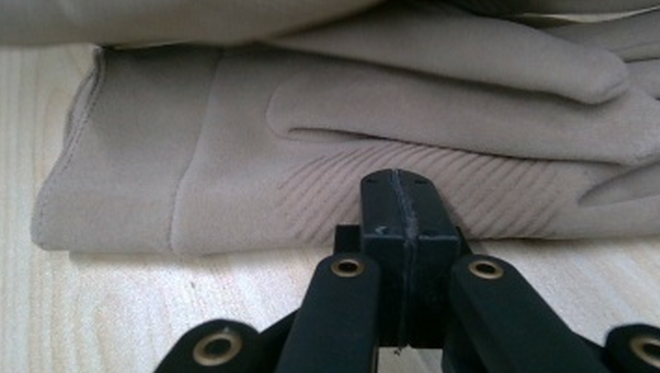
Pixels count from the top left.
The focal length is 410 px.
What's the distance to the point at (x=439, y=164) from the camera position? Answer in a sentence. Seen from the camera, the point at (x=439, y=164) lies at a depth of 10.0 centimetres.
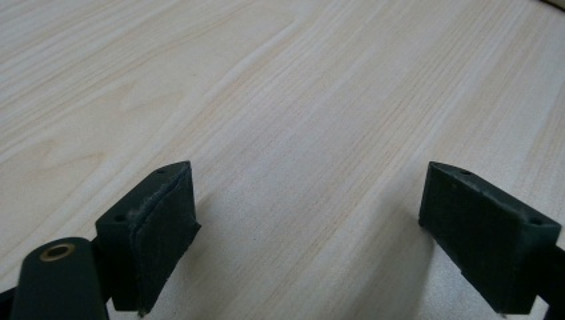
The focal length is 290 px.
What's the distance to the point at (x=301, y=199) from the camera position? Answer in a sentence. Seen from the camera, the point at (x=301, y=199) lies at a depth of 10.9 centimetres.
